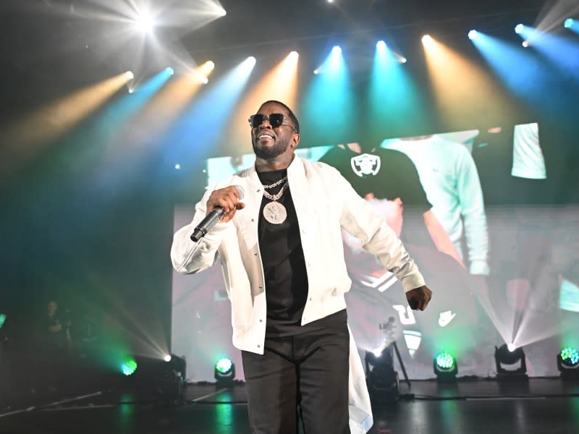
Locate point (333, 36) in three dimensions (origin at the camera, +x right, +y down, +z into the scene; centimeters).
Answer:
(69, -283, 650)

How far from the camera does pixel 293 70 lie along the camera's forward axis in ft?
23.4

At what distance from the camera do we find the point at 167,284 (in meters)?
7.33

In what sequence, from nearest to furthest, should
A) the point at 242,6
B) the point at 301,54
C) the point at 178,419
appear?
the point at 178,419
the point at 242,6
the point at 301,54

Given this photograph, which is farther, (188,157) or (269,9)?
(188,157)

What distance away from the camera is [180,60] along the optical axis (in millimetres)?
6954

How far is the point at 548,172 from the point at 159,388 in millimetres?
6384

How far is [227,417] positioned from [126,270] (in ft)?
12.9

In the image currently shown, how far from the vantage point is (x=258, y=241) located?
1666 millimetres

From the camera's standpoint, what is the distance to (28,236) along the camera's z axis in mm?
6488

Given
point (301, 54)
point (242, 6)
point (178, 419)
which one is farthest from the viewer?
point (301, 54)

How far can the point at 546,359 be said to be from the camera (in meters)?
5.84

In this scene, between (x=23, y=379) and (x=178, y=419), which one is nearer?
(x=178, y=419)

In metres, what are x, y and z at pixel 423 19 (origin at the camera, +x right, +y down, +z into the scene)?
(2.00, -2.97, 6.17)

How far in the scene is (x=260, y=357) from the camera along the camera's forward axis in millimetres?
1559

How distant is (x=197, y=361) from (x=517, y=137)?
612cm

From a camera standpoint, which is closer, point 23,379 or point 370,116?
point 23,379

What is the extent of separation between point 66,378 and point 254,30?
19.6ft

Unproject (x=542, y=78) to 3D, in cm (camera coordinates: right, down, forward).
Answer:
(397, -217, 639)

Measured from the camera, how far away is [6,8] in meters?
5.04

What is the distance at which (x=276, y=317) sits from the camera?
160cm

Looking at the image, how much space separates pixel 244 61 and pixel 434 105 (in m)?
3.28

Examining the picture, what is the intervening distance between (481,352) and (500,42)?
4.77m
